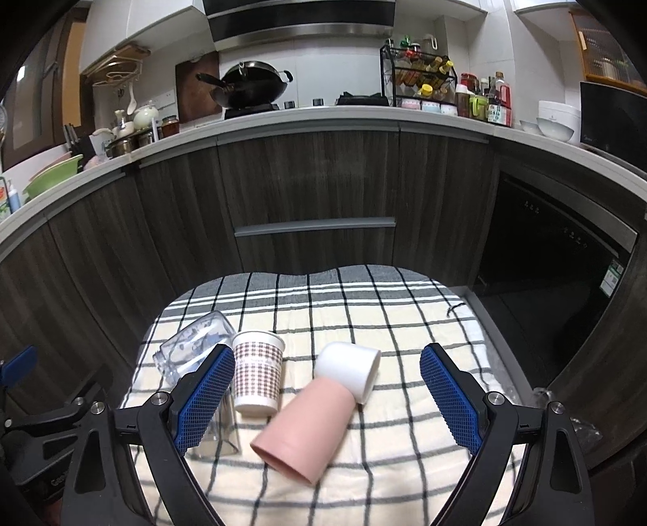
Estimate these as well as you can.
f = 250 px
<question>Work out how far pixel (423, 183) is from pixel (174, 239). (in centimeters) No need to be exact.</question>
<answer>98 cm</answer>
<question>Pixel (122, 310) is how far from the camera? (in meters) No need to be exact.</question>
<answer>0.65 m</answer>
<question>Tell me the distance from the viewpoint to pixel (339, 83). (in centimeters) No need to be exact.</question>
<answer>100 cm</answer>
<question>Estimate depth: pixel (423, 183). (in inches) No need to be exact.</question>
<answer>31 in</answer>
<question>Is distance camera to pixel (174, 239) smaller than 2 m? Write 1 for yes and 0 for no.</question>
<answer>1</answer>
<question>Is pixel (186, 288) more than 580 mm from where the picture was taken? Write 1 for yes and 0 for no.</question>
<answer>1</answer>
